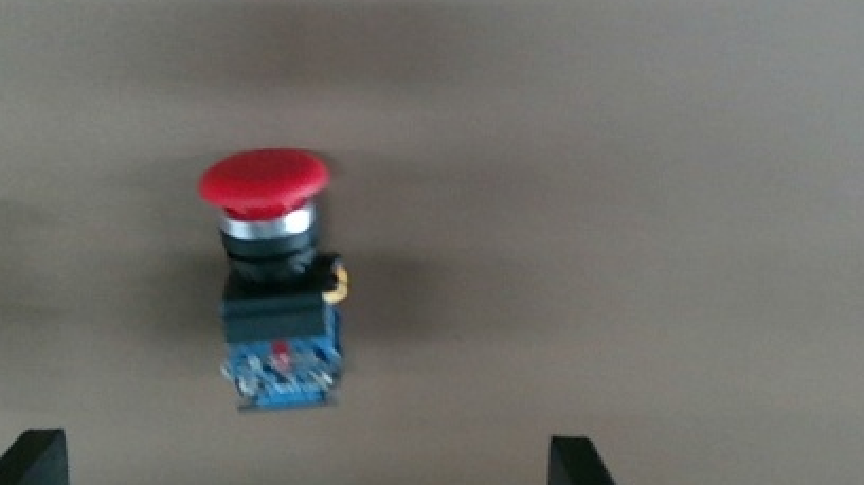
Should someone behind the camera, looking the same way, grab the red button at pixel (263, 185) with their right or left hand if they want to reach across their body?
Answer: Right.
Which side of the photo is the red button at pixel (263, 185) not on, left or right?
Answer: Right.
